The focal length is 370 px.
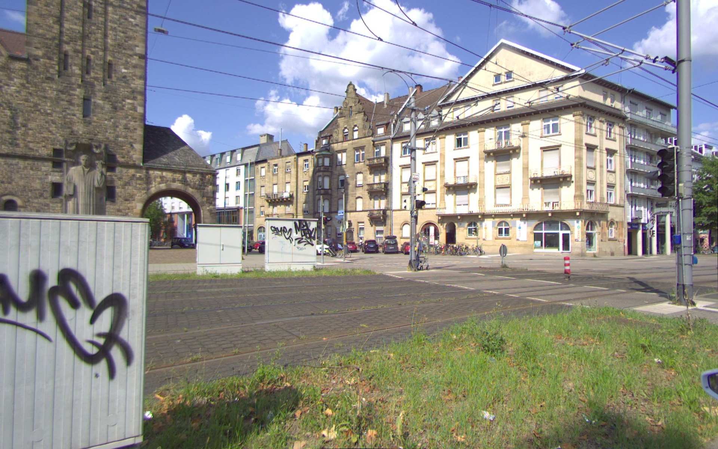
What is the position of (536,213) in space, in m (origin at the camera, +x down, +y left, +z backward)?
(-1.47, -19.38, -40.79)

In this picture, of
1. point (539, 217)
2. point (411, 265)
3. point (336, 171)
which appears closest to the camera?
point (411, 265)

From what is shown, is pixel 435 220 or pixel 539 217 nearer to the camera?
pixel 539 217

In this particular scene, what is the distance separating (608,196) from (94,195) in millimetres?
50130

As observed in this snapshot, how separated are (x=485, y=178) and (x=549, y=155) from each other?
7205mm

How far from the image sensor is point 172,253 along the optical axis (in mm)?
27177

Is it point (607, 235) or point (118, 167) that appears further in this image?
point (607, 235)

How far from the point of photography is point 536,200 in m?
40.7

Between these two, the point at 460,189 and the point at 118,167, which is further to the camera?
the point at 460,189

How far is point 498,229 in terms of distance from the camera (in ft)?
160

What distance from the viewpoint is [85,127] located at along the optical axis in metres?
26.7

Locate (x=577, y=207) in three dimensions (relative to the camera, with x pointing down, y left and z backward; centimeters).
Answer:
(-197, -2208, -3774)

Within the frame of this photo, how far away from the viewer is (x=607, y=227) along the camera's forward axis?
4213 centimetres

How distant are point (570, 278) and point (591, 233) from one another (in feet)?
107

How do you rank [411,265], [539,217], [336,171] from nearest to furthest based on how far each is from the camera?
[411,265], [539,217], [336,171]

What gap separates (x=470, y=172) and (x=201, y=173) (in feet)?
100

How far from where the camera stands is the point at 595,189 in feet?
133

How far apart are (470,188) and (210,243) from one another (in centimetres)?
3743

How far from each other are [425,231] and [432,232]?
2.07 metres

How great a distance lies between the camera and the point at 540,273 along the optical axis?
575 inches

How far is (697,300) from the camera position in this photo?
27.2 ft

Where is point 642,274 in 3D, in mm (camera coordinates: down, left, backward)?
(1794, -11052, -14505)

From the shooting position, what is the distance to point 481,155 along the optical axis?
44680mm
